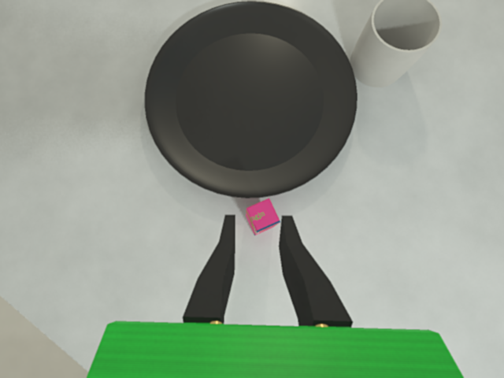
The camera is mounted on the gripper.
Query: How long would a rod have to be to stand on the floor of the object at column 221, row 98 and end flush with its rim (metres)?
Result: 0.013
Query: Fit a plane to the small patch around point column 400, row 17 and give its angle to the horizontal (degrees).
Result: 89
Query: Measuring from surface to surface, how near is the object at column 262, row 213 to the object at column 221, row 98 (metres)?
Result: 0.008
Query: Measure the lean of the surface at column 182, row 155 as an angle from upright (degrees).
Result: 70
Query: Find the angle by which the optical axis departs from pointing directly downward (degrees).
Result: 11
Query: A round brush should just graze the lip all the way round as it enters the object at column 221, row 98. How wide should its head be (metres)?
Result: 0.222
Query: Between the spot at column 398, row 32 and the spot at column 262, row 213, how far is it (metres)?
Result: 0.252
